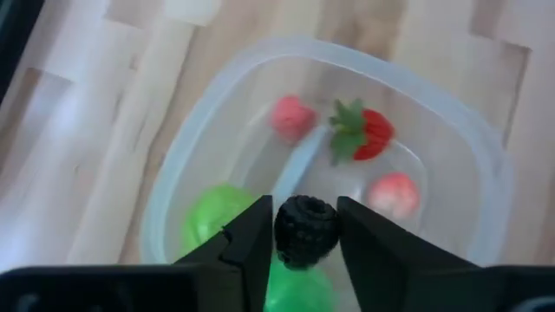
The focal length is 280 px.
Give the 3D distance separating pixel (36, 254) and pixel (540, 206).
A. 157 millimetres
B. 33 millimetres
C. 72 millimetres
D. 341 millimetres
D.
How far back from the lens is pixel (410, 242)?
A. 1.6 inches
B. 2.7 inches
B.
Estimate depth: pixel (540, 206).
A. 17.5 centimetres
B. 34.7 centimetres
A.
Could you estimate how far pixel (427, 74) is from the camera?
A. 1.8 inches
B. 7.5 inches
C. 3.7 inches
B.
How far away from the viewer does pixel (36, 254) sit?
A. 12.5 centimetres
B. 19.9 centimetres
B.
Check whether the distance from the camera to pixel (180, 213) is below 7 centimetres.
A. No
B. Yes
A.
